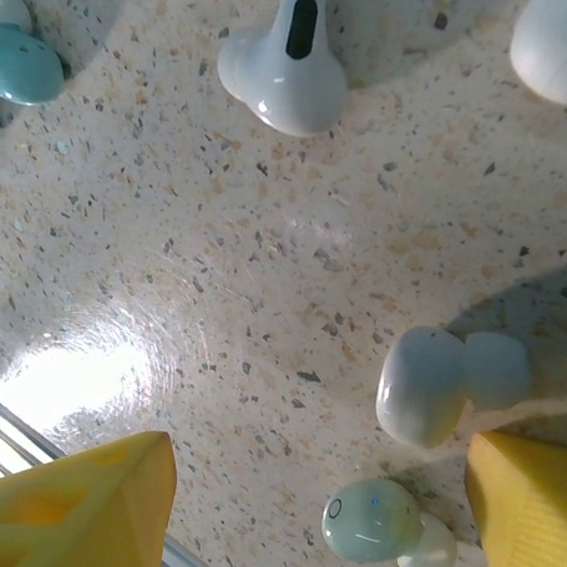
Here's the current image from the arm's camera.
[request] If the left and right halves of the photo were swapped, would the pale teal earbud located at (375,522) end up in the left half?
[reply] Yes.
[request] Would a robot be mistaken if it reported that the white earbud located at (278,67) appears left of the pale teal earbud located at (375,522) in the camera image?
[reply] No.
